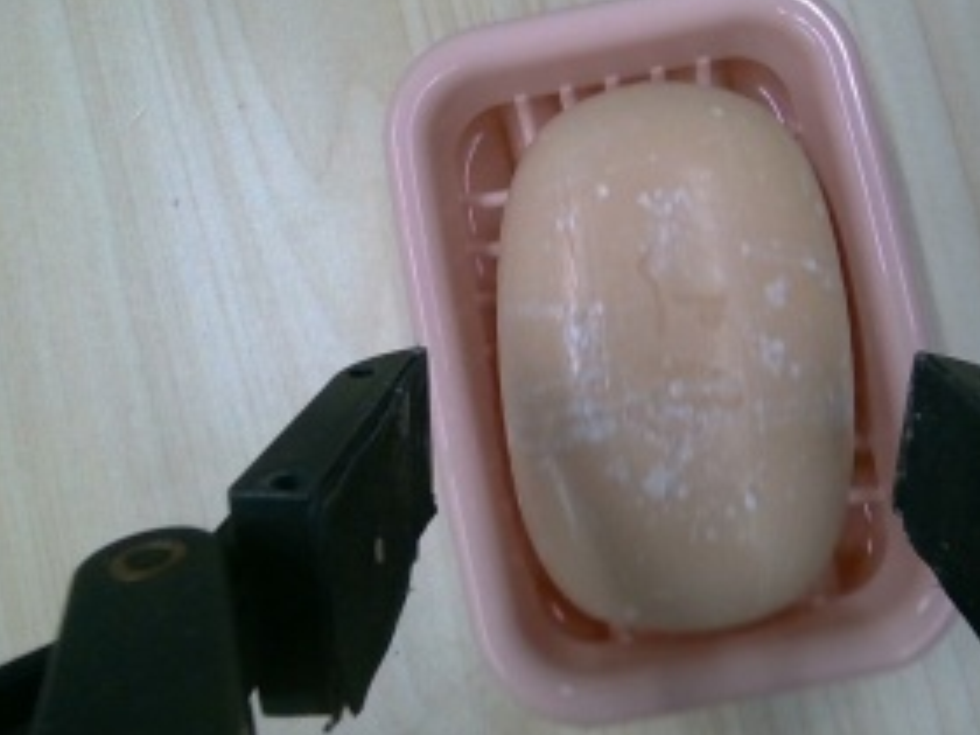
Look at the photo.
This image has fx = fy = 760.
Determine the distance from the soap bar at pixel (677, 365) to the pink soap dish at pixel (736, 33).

Straight line: 6.3 cm.

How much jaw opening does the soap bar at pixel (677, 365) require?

5.7 cm, roughly.

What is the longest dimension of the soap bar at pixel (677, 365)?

Best guess, 8.9 cm.

